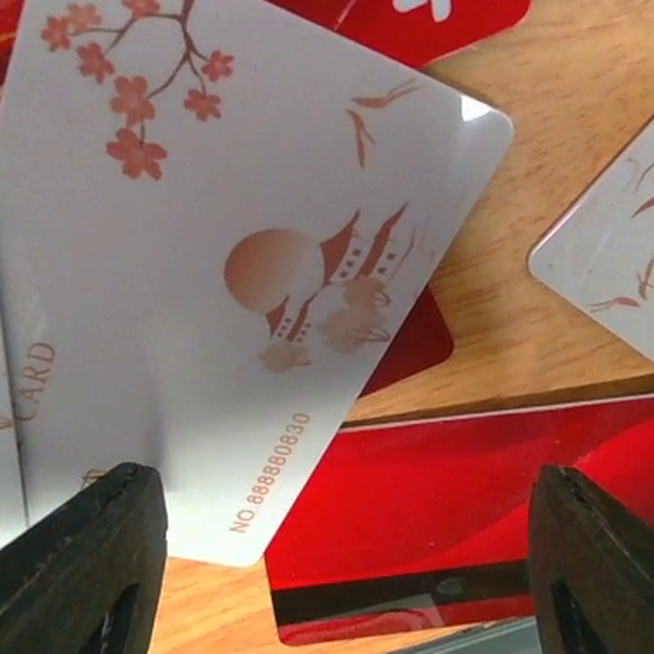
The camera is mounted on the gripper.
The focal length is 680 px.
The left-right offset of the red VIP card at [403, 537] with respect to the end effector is 10mm to the right.
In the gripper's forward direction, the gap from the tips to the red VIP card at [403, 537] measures 13mm.
